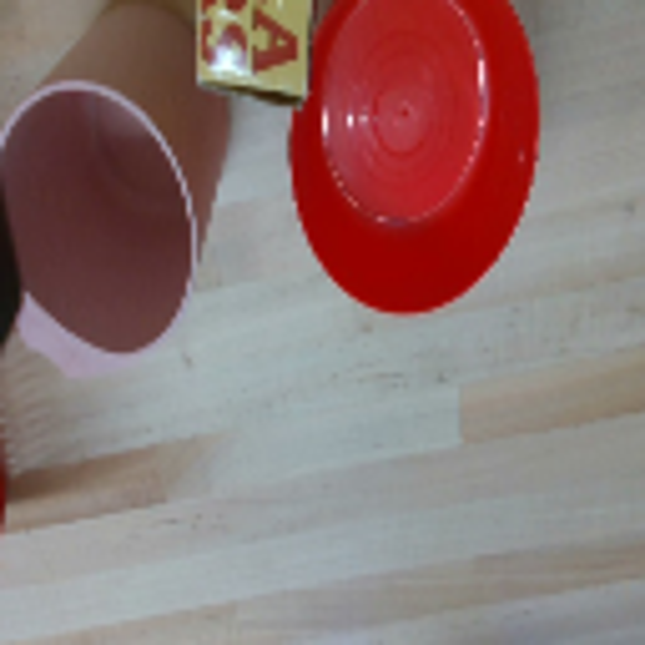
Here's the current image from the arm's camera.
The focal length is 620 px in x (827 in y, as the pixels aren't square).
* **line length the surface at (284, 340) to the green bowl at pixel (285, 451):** green bowl not visible
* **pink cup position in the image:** (103, 229)
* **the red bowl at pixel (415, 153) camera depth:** 0.35 metres
